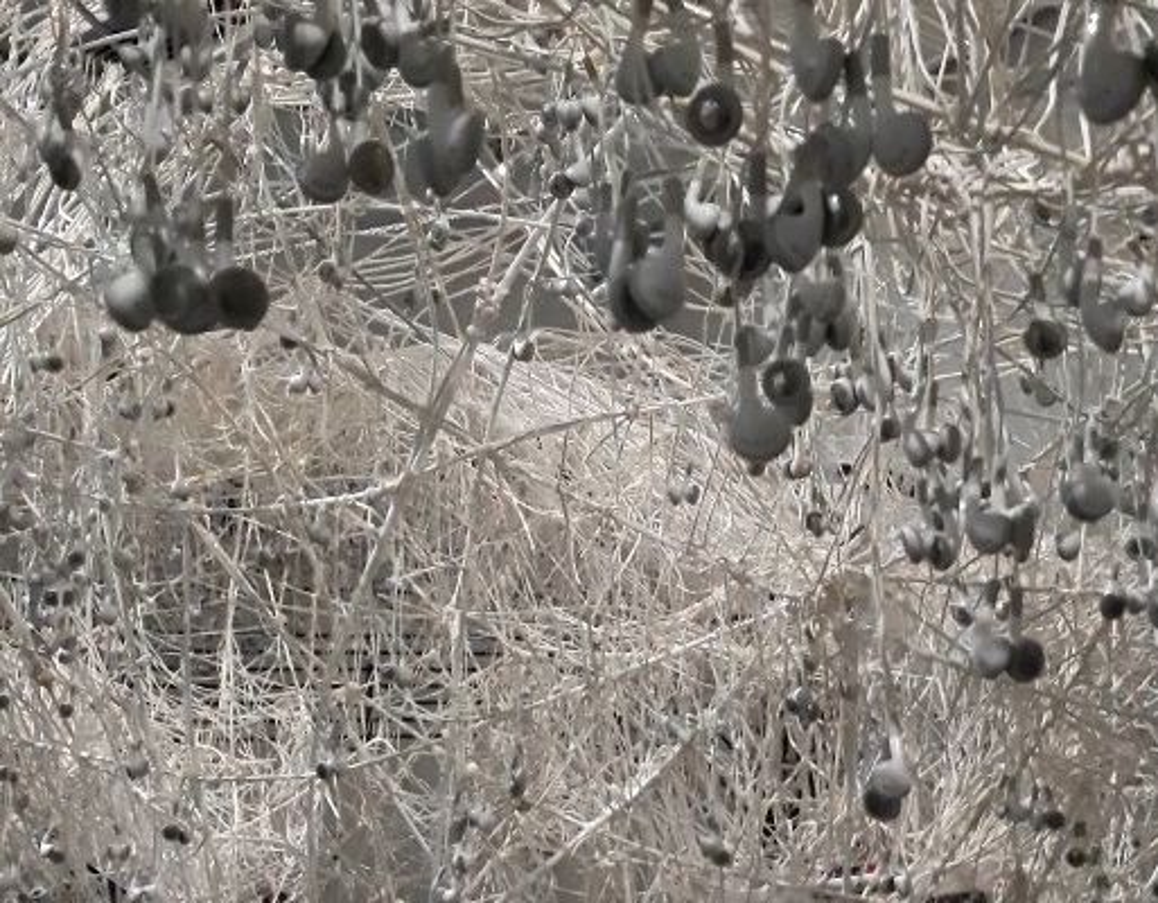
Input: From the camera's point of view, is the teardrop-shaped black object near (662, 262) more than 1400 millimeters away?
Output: Nope
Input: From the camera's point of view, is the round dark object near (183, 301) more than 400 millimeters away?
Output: Yep
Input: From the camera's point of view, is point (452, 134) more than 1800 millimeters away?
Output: Nope
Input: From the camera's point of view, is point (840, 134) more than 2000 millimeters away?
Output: Nope
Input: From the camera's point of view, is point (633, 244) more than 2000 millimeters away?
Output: Nope
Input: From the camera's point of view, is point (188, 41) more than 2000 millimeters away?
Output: Nope
